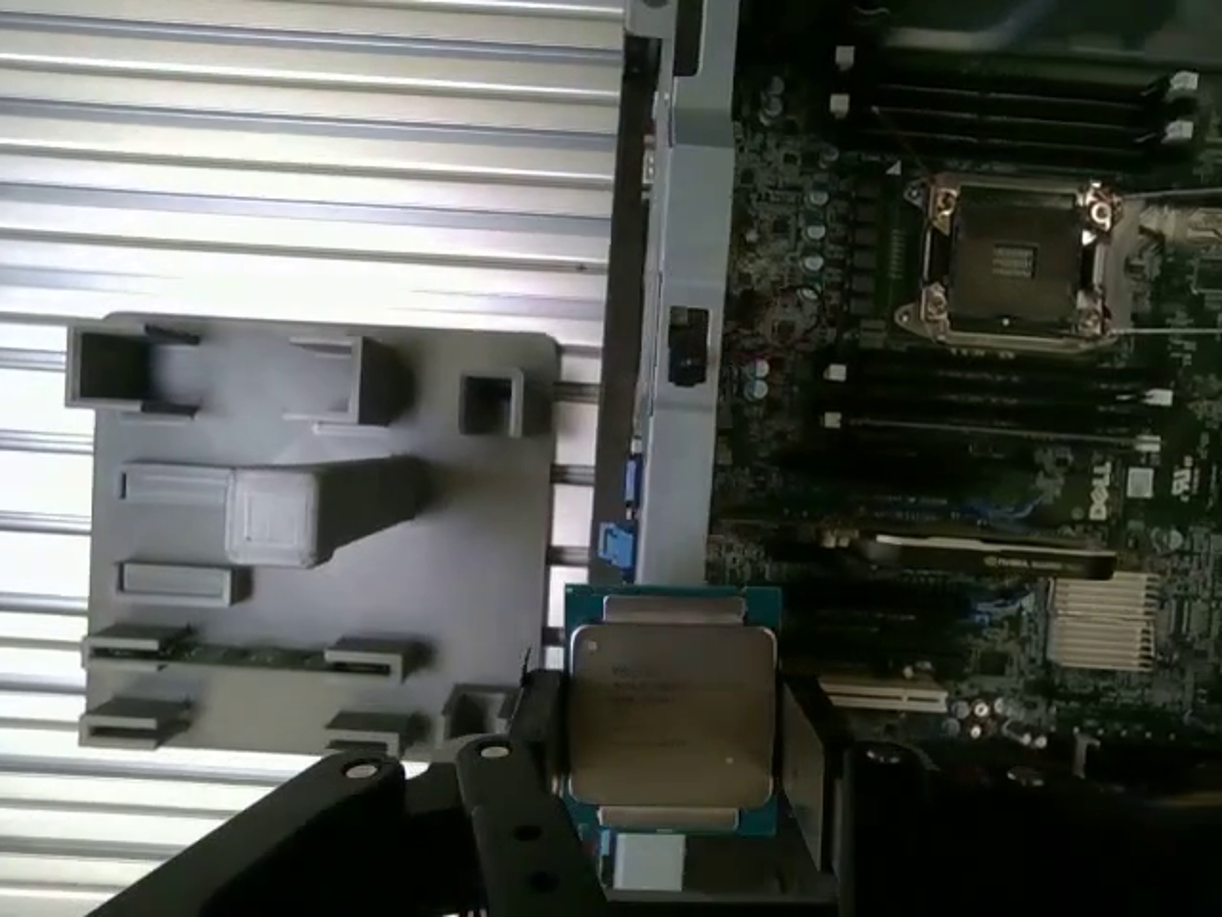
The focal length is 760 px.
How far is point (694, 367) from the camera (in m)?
0.189
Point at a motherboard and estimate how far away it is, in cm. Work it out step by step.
Pixel: (969, 415)
Edge pixels: (965, 63), (965, 740)
Apparent span = 740 - 63 = 677 px
Real span ≈ 30.7 cm
Depth = focal length × real span / apparent span = 760 × 30.7 / 677 = 34.5 cm
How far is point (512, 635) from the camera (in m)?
0.361
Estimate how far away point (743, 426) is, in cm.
34.2
